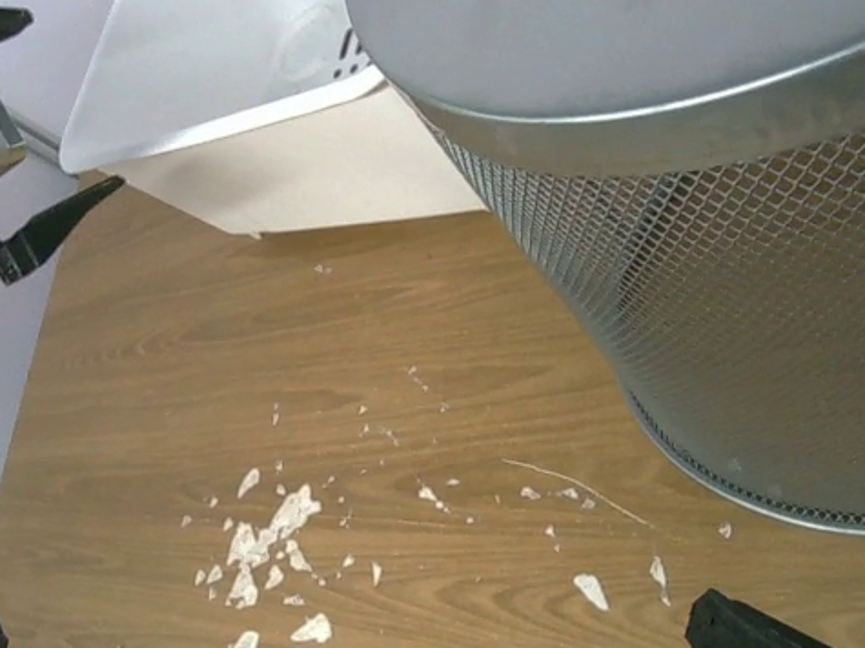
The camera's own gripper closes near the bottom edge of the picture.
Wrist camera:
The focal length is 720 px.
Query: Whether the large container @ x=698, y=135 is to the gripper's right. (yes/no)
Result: Yes.
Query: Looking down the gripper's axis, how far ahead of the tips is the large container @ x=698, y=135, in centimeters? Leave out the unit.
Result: 4.9
